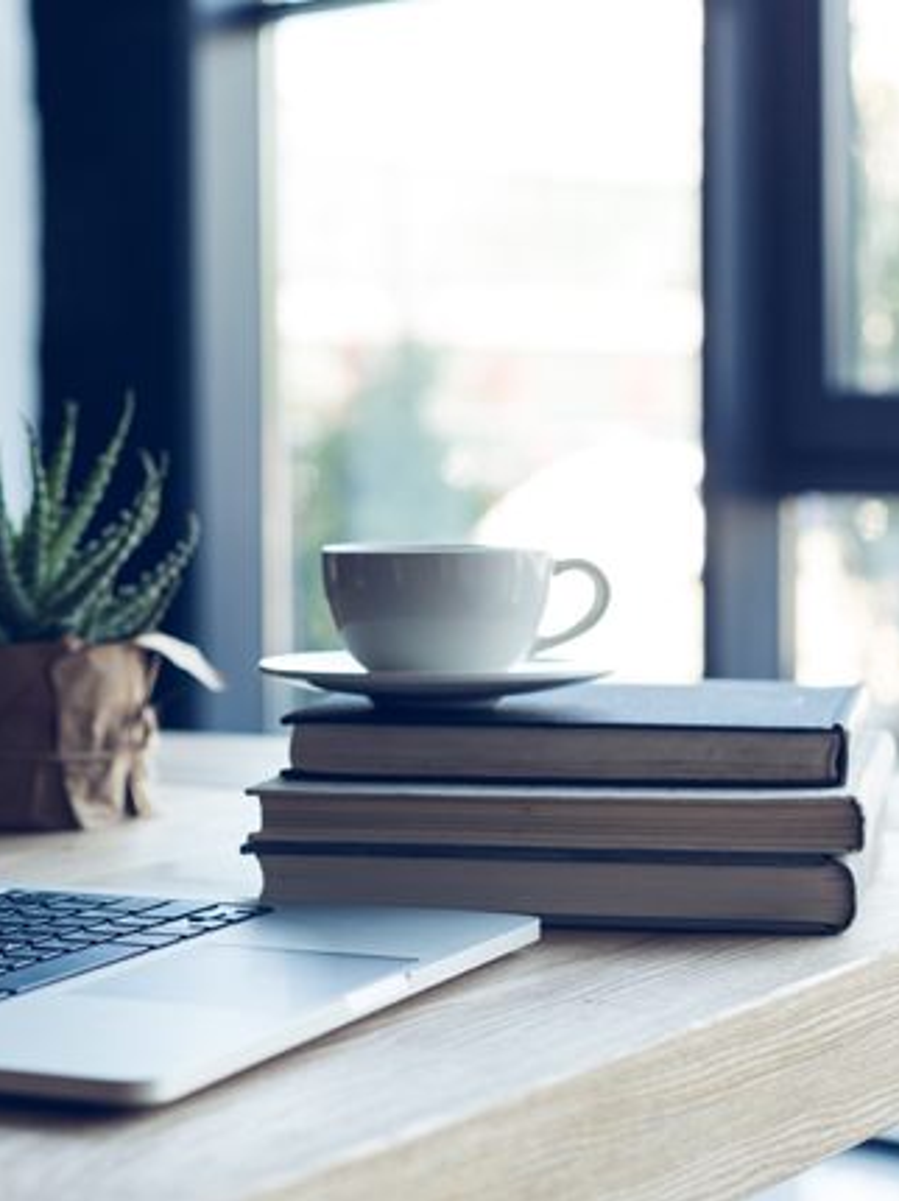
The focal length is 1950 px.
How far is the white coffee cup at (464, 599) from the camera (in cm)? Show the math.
Opposite edges: (328, 603), (609, 603)
Actual size ≈ 12.2 cm
Size in the image = 609 − 328 = 281 px
Distance from the camera = focal length × actual size ÷ size in the image = 1950 × 12.2 ÷ 281 = 84.7 cm
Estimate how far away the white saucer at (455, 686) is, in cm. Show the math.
Opposite edges: (259, 664), (599, 677)
Actual size ≈ 14.7 cm
Size in the image = √((599 − 259)² + (677 − 664)²) = 340 px
Distance from the camera = focal length × actual size ÷ size in the image = 1950 × 14.7 ÷ 340 = 84.3 cm
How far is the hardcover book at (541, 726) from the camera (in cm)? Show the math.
Opposite edges: (291, 733), (856, 733)
Actual size ≈ 22.7 cm
Size in the image = 856 − 291 = 565 px
Distance from the camera = focal length × actual size ÷ size in the image = 1950 × 22.7 ÷ 565 = 78.3 cm
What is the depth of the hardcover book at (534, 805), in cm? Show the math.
Opposite edges: (258, 837), (887, 789)
Actual size ≈ 24.2 cm
Size in the image = √((887 − 258)² + (837 − 789)²) = 631 px
Distance from the camera = focal length × actual size ÷ size in the image = 1950 × 24.2 ÷ 631 = 74.8 cm
